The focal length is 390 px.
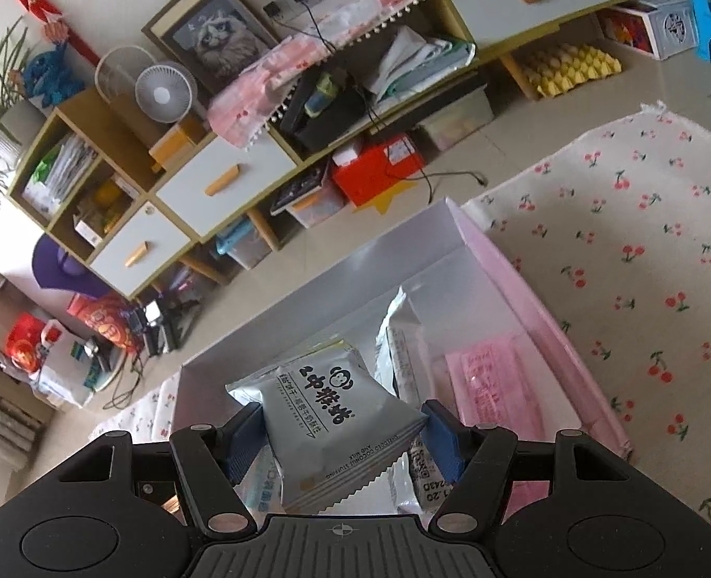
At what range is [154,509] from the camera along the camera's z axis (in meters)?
0.053

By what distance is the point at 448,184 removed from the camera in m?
0.896

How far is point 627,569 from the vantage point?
0.035 metres

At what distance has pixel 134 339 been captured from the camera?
131.7 centimetres

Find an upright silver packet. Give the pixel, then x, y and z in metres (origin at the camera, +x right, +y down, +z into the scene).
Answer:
(398, 341), at (0.023, 0.028, 0.209)

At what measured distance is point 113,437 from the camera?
0.075 m

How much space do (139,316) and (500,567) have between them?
1.415 m

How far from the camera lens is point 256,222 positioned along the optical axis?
1.095 meters

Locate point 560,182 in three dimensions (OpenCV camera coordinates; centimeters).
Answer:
(15.4, -8.2, 25.8)

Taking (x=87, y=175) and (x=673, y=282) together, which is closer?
(x=673, y=282)

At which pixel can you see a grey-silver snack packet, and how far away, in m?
[337,425], 0.118 m

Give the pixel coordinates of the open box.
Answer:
[541, 320]

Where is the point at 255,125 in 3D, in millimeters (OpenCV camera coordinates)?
(-239, -401, 870)

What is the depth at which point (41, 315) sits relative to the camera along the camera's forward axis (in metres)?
1.449

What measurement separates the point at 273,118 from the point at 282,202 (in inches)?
9.72

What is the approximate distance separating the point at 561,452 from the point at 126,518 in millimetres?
88

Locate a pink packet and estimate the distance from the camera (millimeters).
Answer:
(494,383), 169 millimeters

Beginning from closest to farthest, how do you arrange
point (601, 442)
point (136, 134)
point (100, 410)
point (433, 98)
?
point (601, 442)
point (433, 98)
point (136, 134)
point (100, 410)

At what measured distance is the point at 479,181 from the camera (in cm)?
83.9

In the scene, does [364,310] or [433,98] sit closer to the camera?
[364,310]

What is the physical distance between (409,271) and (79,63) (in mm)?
1286
